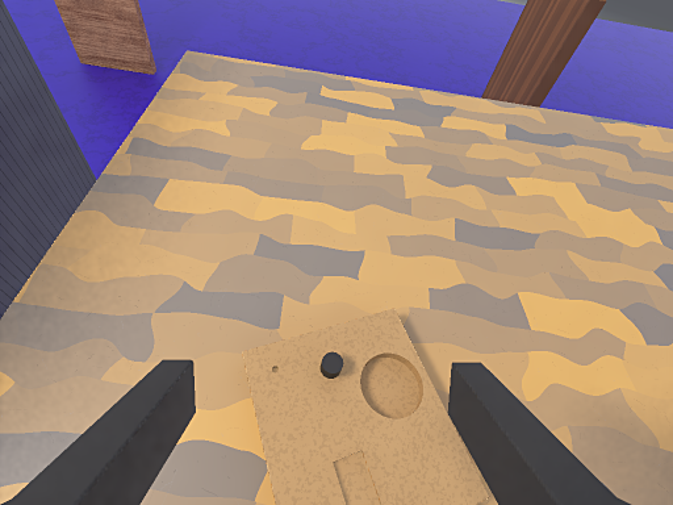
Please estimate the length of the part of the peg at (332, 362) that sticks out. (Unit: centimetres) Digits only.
1.3
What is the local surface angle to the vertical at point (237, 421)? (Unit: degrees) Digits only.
90
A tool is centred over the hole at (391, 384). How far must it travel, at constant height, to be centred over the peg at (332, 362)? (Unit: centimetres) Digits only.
5.2
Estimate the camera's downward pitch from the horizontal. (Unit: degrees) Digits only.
52
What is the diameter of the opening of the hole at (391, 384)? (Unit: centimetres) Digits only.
5.3
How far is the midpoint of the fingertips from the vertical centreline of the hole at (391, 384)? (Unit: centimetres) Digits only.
9.5
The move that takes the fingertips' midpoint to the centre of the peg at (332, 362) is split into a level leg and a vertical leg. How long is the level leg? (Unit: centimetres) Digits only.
7.3
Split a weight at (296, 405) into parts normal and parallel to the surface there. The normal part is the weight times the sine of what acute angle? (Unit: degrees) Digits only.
90
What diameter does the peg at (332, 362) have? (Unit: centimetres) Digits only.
1.8
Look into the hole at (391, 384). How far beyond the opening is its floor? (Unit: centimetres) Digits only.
1.0
